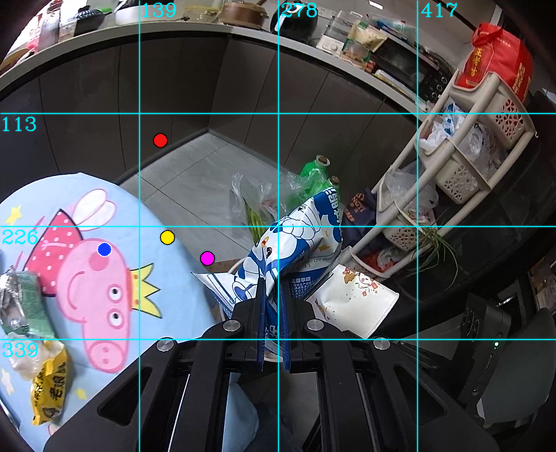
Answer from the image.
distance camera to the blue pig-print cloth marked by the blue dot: 199mm.
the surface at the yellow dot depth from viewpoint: 241mm.
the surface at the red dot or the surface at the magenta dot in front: The surface at the magenta dot.
